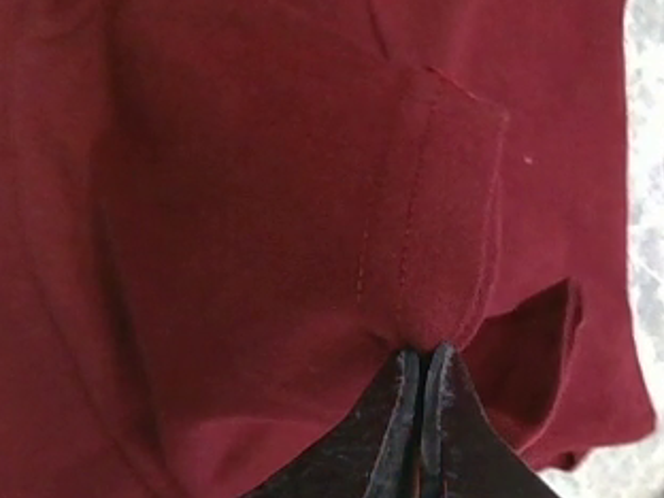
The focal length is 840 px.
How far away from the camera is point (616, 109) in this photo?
28.1 centimetres

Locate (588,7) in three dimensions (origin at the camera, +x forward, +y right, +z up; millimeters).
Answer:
(256, 81, 76)

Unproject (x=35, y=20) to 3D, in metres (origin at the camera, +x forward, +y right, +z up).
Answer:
(0.183, -0.060, 0.047)

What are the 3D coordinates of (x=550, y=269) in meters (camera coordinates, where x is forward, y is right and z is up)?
(0.304, 0.081, -0.008)

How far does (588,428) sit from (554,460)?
2.7cm

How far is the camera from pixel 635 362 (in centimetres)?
34.8

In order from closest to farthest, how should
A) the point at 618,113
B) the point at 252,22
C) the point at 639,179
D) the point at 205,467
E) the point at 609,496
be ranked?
the point at 252,22, the point at 205,467, the point at 618,113, the point at 639,179, the point at 609,496

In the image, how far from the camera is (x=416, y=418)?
0.112 meters

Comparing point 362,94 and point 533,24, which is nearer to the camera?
point 362,94

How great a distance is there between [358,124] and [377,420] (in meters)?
0.073

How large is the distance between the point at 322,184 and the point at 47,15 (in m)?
0.069

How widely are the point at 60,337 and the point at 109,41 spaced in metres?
0.075

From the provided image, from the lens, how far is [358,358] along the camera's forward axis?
0.168 metres

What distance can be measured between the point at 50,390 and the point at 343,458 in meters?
0.147

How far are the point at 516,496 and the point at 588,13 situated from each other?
0.212 m

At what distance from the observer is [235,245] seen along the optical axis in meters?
0.185

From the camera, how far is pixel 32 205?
7.92 inches

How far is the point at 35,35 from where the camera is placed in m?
0.185

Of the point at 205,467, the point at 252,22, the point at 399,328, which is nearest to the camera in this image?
the point at 399,328

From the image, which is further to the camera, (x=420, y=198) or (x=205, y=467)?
(x=205, y=467)

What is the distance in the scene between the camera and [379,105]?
0.162m

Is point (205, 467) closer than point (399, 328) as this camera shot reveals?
No

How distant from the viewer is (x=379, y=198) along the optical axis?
0.156 m
